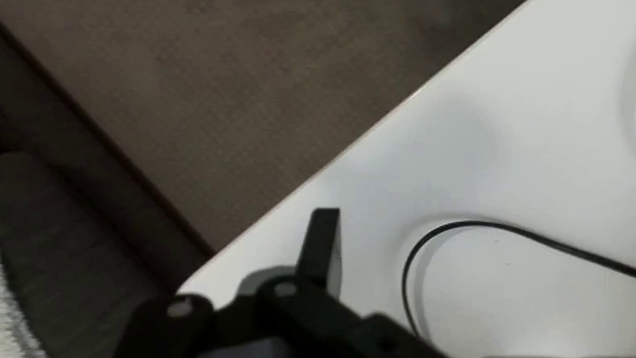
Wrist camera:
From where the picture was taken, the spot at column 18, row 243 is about 1.011 m away.
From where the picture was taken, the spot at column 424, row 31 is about 1.279 m away.
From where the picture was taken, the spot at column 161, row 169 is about 1.519 m away.
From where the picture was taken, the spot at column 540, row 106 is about 0.462 m away.
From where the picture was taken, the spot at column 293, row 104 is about 1.403 m away.
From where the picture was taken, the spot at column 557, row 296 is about 0.506 m away.
